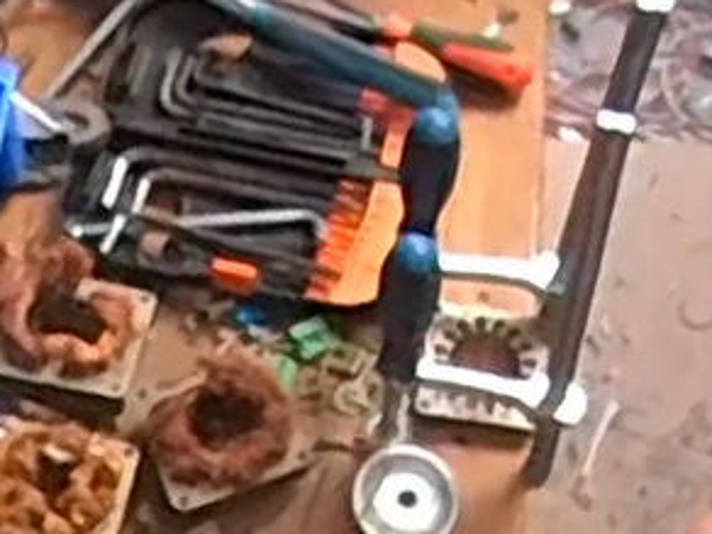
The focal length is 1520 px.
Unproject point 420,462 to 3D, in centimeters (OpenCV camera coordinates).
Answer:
(3.7, 11.3, 88.2)

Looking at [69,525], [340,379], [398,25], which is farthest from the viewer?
[398,25]

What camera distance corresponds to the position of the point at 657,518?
1670 mm

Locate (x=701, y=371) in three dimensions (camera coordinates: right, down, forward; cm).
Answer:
(40.8, 12.4, 177.3)

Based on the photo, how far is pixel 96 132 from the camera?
0.994 metres

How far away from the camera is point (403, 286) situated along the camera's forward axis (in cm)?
78.0

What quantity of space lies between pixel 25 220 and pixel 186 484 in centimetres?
21.5

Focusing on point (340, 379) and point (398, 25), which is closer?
point (340, 379)

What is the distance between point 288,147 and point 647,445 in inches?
33.34

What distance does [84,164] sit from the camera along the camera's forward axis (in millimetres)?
994

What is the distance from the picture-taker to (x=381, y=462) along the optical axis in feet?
2.871

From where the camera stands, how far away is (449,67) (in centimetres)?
103.2

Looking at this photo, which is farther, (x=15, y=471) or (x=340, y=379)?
(x=340, y=379)

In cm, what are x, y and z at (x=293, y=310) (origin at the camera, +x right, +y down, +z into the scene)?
(-3.8, 2.7, 94.8)

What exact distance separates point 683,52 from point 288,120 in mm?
1206

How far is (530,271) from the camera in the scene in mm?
919

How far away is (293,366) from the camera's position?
933 millimetres

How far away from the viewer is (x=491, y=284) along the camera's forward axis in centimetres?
93.5

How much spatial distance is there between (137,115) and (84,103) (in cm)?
3.8

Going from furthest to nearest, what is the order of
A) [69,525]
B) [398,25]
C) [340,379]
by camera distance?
[398,25], [340,379], [69,525]

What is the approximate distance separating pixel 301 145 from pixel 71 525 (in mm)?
300

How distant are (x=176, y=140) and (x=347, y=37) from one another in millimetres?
133

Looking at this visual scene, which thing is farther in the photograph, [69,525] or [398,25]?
[398,25]
